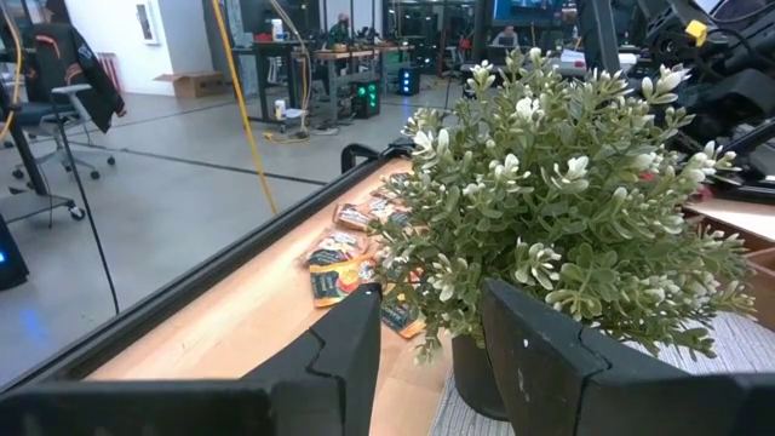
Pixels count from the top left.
Is the robot's tool lined up with the plant at (547, 189), allowing 4 cm of error? Format: JSON
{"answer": false}
